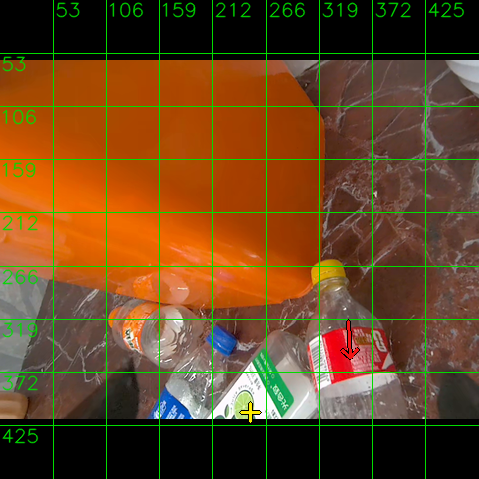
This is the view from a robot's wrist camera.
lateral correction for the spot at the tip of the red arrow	right 5 centimetres
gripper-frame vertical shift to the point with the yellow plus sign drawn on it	down 19 centimetres
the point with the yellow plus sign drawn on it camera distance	28 centimetres
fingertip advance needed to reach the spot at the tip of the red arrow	10 centimetres
